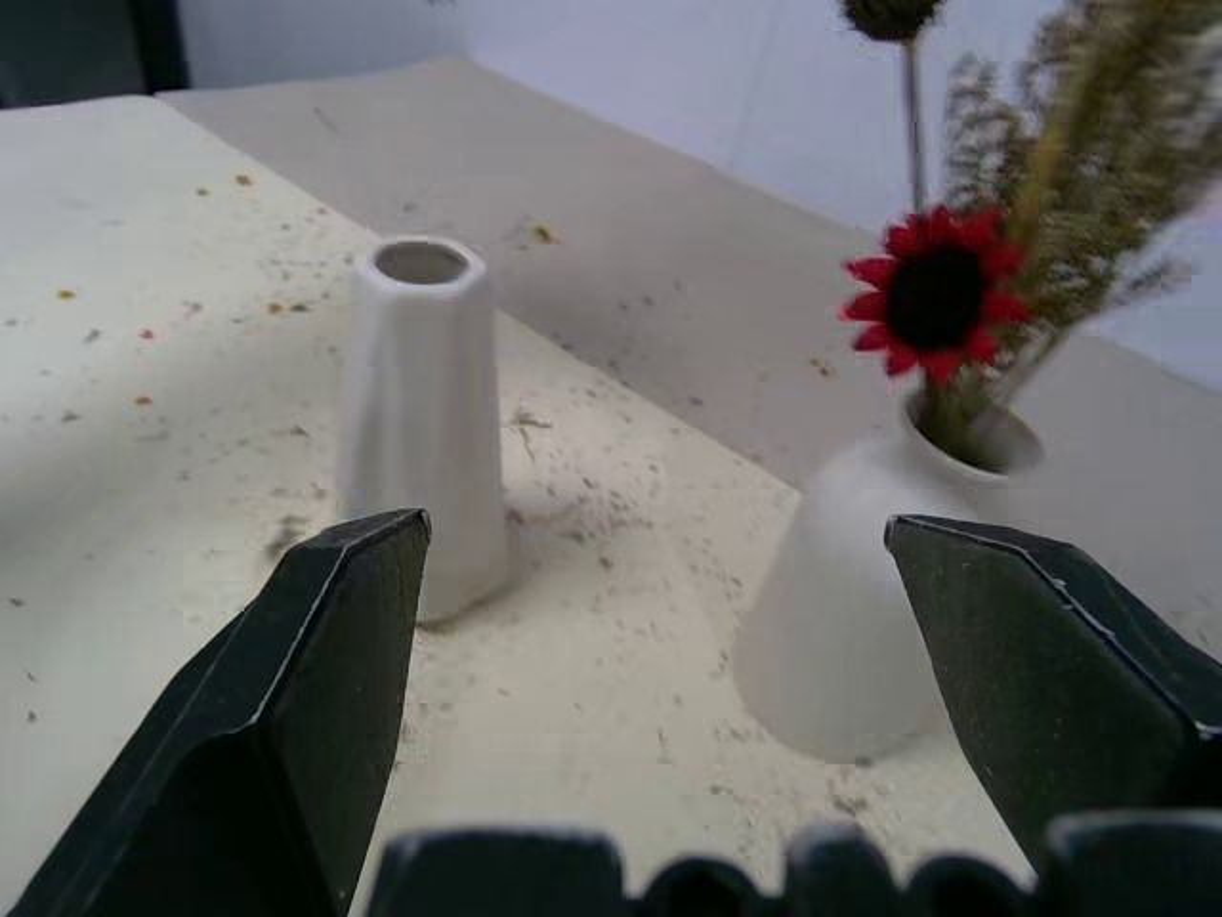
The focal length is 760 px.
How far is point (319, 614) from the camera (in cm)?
6.9
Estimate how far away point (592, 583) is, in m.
0.336
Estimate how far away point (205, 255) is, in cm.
48.8
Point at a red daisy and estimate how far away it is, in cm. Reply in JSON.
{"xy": [930, 306], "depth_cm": 19.1}
